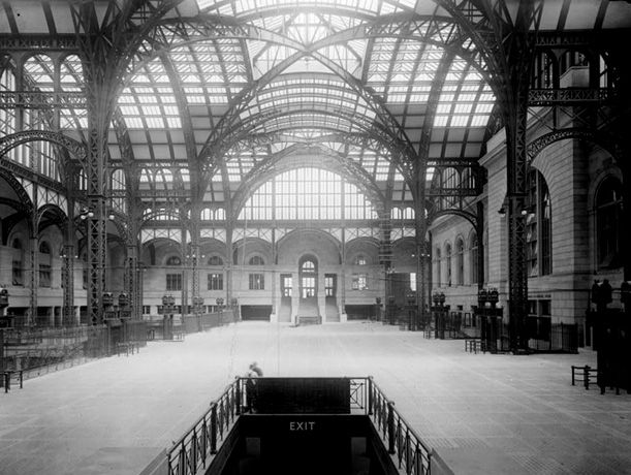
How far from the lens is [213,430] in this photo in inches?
422

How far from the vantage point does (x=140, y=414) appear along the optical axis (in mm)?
13227

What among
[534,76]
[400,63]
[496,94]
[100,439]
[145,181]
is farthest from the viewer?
[145,181]

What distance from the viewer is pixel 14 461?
9695 millimetres

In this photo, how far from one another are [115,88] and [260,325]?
3089cm

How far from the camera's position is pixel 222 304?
5550 cm

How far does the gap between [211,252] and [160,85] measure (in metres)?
27.1

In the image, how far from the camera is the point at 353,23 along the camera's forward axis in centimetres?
3566

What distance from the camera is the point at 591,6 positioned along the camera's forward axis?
78.3 ft

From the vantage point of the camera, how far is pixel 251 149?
48.7 m

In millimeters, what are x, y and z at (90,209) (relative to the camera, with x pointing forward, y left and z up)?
(24453, 9141, 1153)

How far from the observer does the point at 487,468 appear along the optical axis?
9250 mm

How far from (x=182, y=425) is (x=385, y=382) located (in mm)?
7431

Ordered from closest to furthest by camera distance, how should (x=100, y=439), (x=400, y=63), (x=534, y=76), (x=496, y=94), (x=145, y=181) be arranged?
(x=100, y=439), (x=496, y=94), (x=534, y=76), (x=400, y=63), (x=145, y=181)

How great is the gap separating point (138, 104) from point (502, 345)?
98.6 feet

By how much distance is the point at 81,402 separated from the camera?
14.7 meters

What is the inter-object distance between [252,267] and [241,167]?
33.9ft

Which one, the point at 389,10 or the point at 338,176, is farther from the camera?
the point at 338,176

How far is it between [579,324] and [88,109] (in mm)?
23081

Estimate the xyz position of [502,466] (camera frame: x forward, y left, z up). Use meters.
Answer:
(9.38, -2.91, -3.56)

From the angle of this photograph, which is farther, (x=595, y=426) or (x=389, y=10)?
(x=389, y=10)

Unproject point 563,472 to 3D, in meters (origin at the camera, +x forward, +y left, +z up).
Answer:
(9.05, -3.72, -3.53)

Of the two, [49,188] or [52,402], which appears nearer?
[52,402]
